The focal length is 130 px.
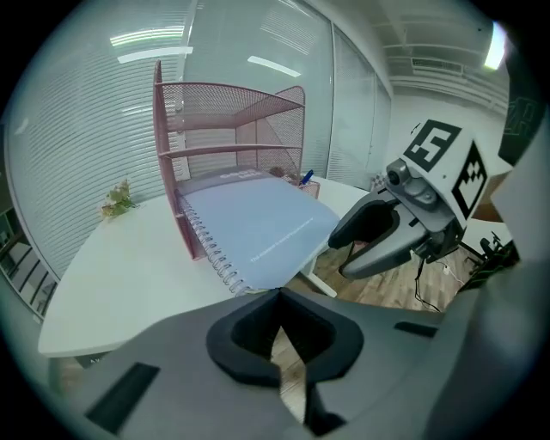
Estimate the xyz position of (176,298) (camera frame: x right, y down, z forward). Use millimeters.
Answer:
(-129, 97, 125)

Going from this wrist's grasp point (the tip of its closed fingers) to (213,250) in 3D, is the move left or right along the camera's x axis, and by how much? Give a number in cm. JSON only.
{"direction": "left", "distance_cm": 7.2}

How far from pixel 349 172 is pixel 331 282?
3.854ft

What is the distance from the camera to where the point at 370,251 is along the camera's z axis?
0.372ft

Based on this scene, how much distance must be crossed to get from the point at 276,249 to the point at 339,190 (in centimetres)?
58.0

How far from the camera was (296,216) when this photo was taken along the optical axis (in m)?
0.177

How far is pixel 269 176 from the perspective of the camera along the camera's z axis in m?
0.256

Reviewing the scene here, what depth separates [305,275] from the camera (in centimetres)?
108.5

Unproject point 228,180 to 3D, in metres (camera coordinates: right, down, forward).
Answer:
(-0.088, -0.074, 0.213)

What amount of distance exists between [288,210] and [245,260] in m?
0.092

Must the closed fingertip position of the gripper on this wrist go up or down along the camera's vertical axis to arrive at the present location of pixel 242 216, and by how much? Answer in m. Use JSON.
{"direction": "up", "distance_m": 0.060}

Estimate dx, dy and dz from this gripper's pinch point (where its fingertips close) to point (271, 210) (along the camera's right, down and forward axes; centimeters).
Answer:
(-1.7, -6.8, 6.0)

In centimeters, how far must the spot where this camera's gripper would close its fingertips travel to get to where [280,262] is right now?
2.3

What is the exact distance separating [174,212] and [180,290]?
10.3 centimetres

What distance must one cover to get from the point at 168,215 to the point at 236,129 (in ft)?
1.179

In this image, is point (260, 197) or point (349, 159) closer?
point (260, 197)

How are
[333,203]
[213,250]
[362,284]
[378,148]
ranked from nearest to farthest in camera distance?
1. [213,250]
2. [333,203]
3. [362,284]
4. [378,148]

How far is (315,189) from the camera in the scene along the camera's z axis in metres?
0.324

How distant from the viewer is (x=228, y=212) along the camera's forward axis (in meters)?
0.151

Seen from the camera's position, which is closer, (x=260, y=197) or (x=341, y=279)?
(x=260, y=197)

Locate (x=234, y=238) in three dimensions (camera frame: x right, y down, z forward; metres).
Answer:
(-0.046, 0.018, 0.132)

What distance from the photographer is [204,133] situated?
47.5 cm

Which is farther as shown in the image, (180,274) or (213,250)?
(180,274)

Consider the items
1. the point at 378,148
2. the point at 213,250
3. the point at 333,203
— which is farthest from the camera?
the point at 378,148

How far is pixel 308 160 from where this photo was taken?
0.931 m

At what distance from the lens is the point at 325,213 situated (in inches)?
7.77

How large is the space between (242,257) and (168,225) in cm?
28.3
